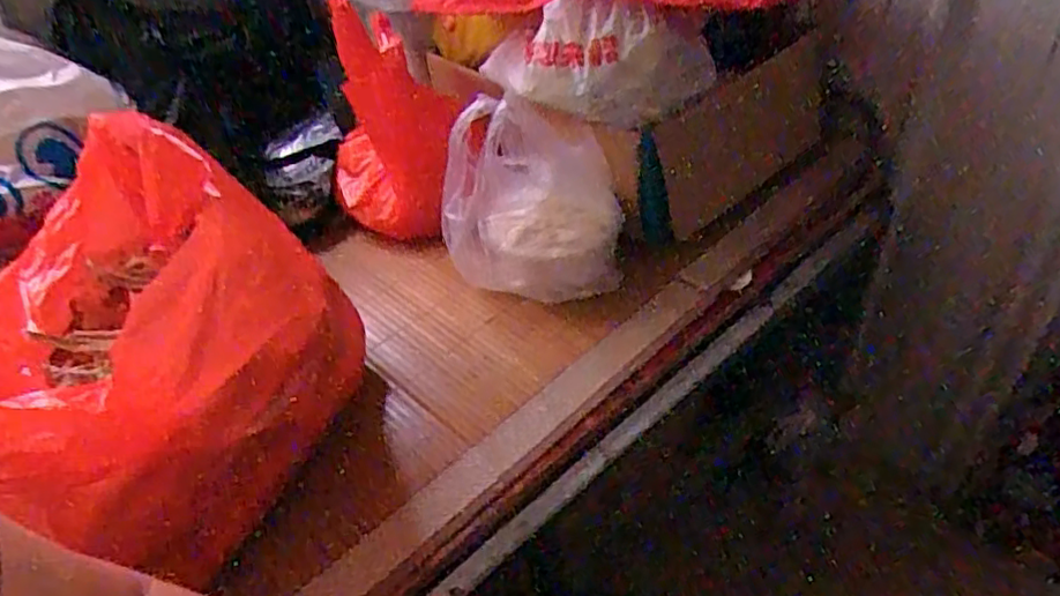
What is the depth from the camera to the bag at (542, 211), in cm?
77.2
